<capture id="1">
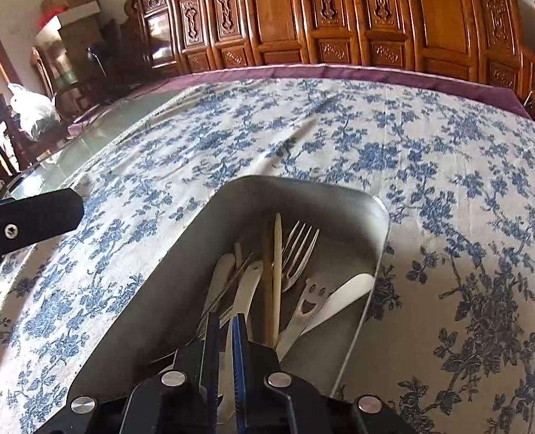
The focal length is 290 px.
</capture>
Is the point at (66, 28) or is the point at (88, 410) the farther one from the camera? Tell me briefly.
Looks like the point at (66, 28).
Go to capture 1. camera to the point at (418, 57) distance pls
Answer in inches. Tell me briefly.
34.6 inches or so.
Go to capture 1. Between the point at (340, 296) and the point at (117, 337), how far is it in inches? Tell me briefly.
~5.4 inches
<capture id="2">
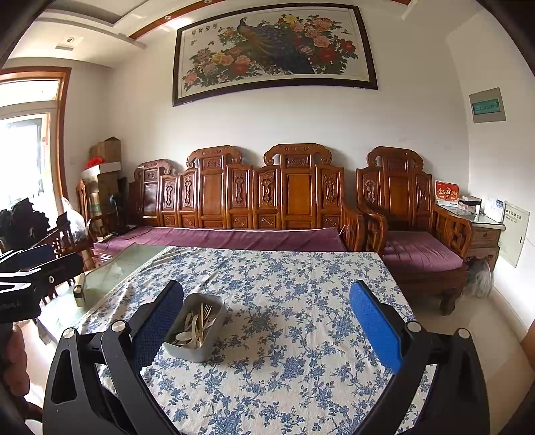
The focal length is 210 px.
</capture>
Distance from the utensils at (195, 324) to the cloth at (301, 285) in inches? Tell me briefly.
Somewhere around 14.7 inches.
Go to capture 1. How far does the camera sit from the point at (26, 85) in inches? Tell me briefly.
The camera is 51.4 inches from the point at (26, 85).
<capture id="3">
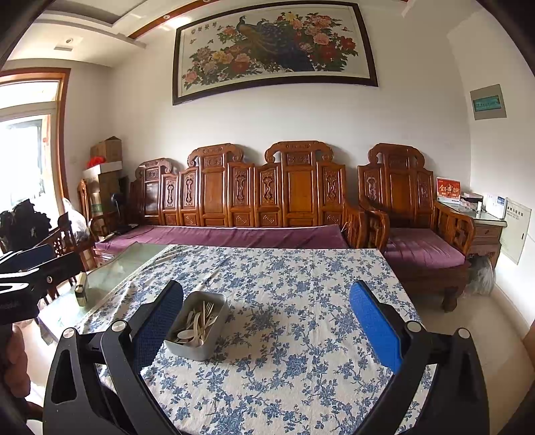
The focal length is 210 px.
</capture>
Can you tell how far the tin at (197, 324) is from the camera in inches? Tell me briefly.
It's roughly 19.1 inches from the lens.
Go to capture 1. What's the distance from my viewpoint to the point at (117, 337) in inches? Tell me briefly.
The camera is 5.4 inches from the point at (117, 337).
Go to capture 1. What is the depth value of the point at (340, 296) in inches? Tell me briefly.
Looks like 6.9 inches.
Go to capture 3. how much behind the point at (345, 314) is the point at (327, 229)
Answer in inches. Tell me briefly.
My estimate is 35.0 inches.
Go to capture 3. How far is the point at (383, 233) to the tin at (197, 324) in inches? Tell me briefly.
They're about 35.5 inches apart.
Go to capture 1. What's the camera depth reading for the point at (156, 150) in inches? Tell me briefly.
Approximately 16.9 inches.
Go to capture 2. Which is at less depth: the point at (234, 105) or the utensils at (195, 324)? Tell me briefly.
the utensils at (195, 324)
